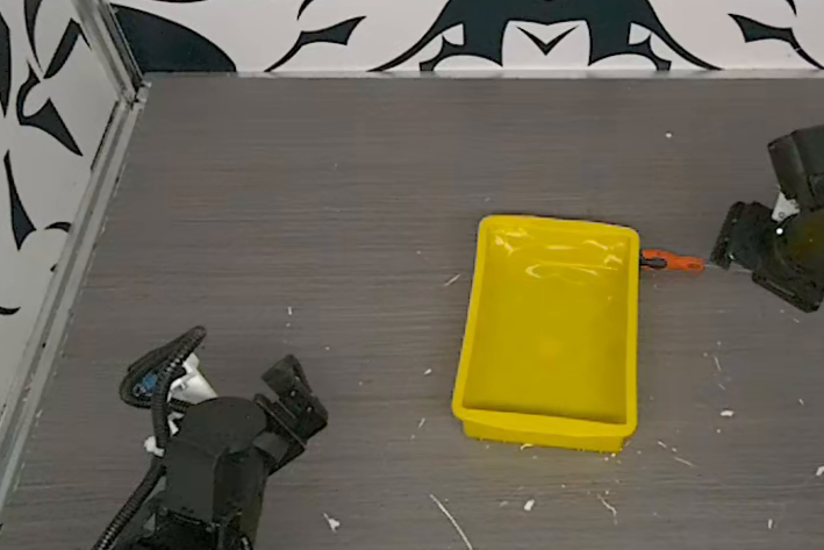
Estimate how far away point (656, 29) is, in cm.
122.8
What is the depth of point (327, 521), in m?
0.856
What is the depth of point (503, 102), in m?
1.273
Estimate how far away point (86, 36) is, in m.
1.185
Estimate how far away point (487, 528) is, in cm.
85.0
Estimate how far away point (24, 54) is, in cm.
104.4
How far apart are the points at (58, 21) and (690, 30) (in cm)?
84.0
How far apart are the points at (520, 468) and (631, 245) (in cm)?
26.3
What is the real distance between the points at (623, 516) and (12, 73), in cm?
83.1
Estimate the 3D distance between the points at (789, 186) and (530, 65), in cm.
56.5
